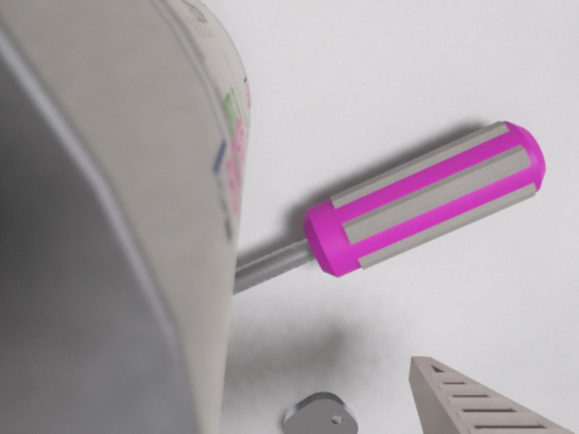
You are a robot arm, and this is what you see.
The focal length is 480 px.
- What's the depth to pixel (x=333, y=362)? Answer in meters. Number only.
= 0.161
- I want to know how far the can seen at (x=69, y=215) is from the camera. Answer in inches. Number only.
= 0.6
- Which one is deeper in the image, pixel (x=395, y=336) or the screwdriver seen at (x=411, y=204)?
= pixel (x=395, y=336)
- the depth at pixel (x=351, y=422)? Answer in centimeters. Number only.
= 16.5
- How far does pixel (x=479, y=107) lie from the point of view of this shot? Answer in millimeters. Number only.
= 134
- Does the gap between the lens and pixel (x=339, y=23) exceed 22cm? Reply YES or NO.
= NO.
